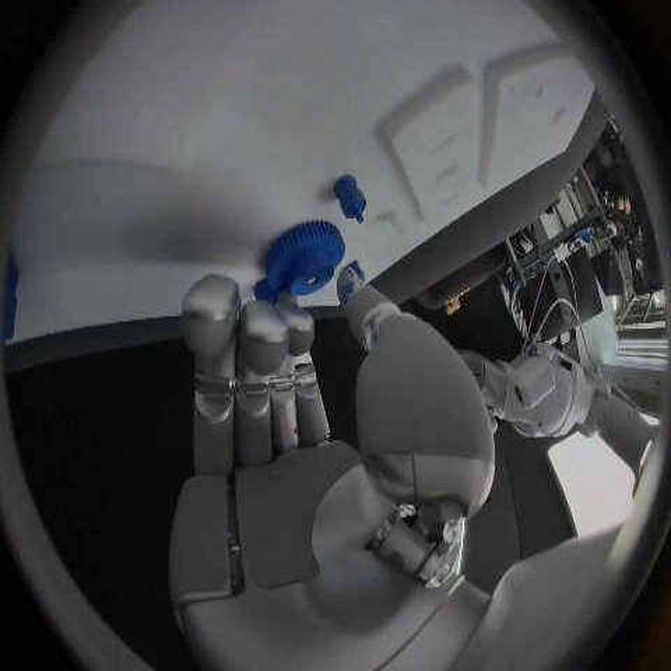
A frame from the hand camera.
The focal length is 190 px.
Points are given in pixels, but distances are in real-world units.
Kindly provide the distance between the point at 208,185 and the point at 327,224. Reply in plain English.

The point at 208,185 and the point at 327,224 sit about 0.075m from each other.

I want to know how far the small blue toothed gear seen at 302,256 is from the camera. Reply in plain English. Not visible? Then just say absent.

The small blue toothed gear seen at 302,256 appears at a camera distance of 0.119m.

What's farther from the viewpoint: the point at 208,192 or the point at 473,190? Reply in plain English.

When the point at 208,192 and the point at 473,190 are compared by camera distance, the farther is the point at 473,190.

